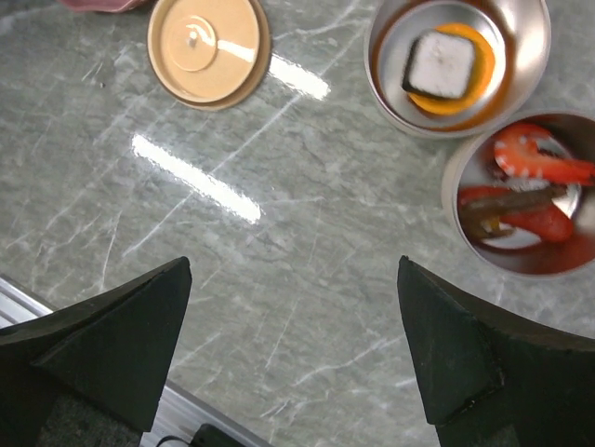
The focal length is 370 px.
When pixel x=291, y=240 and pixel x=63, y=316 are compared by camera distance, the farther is pixel x=291, y=240.
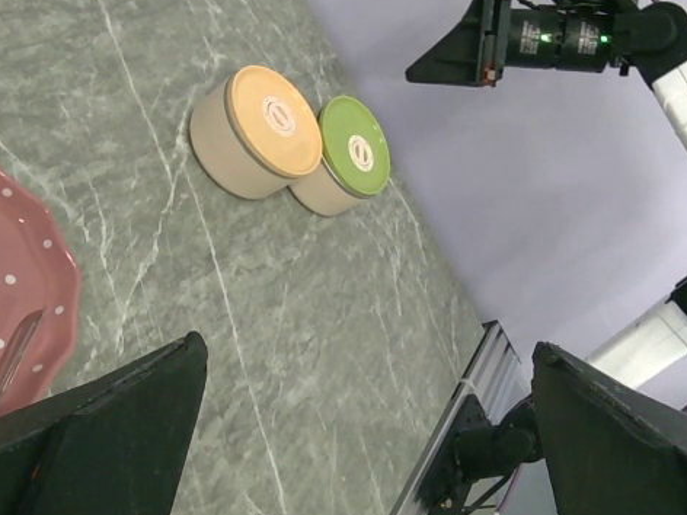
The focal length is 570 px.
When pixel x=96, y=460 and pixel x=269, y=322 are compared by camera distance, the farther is pixel x=269, y=322.
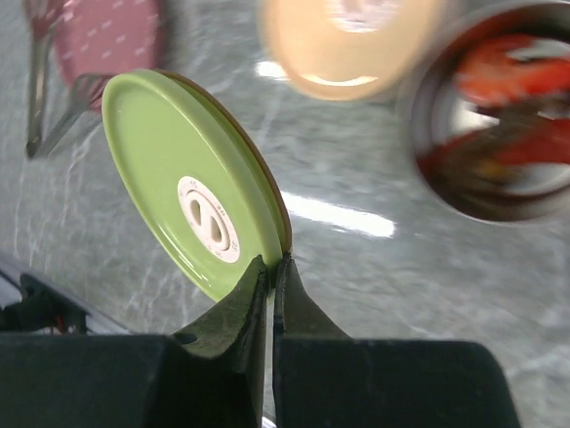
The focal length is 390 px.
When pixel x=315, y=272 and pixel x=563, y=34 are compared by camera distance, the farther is pixel x=315, y=272.
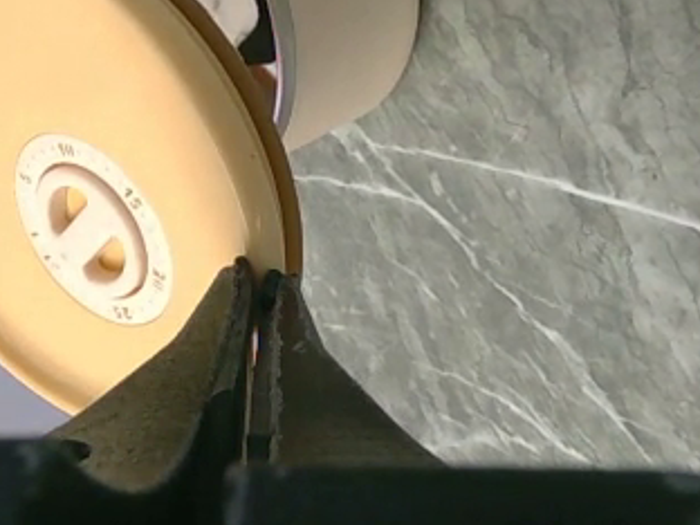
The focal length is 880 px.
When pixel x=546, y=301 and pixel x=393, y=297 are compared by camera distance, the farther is pixel x=393, y=297.
